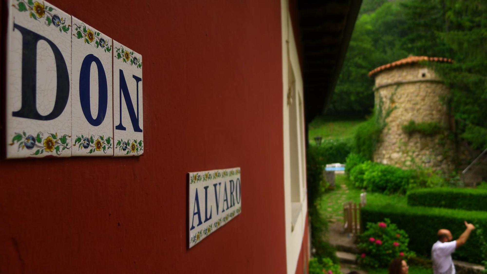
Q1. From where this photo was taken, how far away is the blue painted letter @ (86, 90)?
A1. 20.1in.

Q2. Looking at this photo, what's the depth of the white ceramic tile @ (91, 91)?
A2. 20.1in.

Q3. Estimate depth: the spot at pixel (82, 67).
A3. 20.0in.

